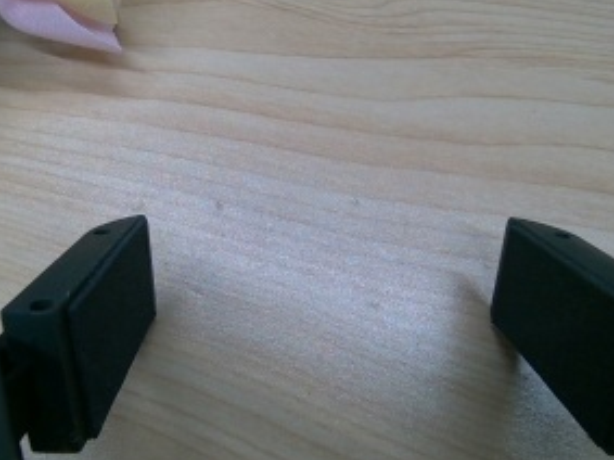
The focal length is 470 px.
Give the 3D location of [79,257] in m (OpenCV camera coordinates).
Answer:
(-0.035, 0.004, 0.071)

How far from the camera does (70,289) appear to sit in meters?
0.06

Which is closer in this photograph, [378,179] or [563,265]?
[563,265]

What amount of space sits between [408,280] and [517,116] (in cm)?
6.0

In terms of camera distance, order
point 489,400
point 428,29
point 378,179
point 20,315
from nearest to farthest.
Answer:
point 20,315 → point 489,400 → point 378,179 → point 428,29

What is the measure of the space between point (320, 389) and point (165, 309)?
3.7 centimetres

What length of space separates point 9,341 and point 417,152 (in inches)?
3.91

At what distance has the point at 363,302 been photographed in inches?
4.10

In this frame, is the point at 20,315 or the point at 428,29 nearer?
the point at 20,315

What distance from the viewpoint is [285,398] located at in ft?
0.31

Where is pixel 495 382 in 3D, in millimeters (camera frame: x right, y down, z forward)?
(38, 31, 97)

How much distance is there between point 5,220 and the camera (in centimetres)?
11.0

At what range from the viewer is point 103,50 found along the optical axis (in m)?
0.14

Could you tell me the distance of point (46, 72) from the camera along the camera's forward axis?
5.22 inches

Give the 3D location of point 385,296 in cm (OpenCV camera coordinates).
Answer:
(1.7, 1.5, 10.5)

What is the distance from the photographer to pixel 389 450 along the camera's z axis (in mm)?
90

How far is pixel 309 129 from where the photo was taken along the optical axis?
0.413 feet

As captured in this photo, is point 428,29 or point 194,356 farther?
point 428,29

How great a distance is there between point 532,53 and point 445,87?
0.102 feet

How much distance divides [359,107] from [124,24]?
0.08 meters

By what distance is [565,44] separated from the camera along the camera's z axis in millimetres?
144

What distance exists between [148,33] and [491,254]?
0.12m

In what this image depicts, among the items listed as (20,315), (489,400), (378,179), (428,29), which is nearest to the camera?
(20,315)
